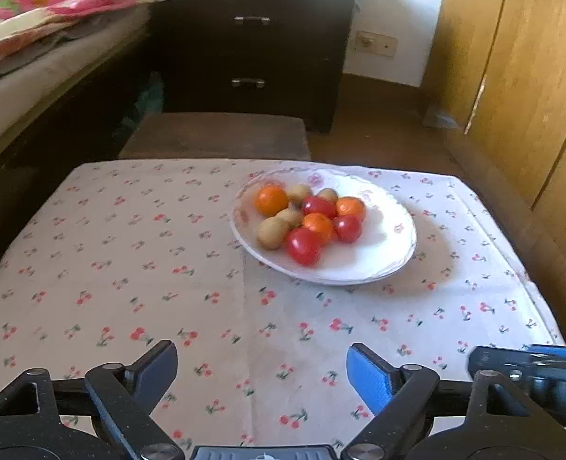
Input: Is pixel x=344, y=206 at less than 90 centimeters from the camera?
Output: Yep
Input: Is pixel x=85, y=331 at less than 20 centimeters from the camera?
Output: Nope
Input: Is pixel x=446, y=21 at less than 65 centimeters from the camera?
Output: Nope
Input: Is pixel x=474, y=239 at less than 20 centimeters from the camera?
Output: Nope
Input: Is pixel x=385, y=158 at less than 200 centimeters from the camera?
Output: Yep
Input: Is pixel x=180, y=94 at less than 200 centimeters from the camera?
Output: Yep
